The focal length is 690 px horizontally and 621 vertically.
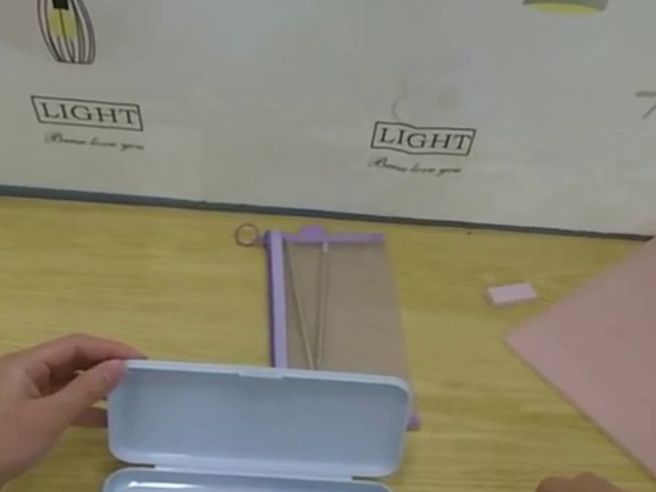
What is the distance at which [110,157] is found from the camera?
639mm

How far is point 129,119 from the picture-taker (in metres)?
0.60

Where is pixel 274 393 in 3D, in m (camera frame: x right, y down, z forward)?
(-0.036, 0.109, 0.453)

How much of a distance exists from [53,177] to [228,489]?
1.231 feet

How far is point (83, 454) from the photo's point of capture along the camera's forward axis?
49.8 centimetres

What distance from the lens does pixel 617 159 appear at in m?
0.64

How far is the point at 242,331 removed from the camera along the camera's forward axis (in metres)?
0.58

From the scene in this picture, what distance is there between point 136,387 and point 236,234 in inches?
9.61

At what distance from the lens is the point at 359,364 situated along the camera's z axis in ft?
1.85

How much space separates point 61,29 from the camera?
21.00 inches

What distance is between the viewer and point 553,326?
61.3 cm

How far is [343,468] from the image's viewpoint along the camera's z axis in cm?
48.1

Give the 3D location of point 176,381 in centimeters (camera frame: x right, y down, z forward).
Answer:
(-9.9, 9.8, 44.7)

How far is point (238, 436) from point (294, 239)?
247 millimetres

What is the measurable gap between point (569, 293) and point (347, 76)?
299 millimetres

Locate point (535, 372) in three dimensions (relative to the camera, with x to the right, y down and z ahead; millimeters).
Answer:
(173, 117, 576)
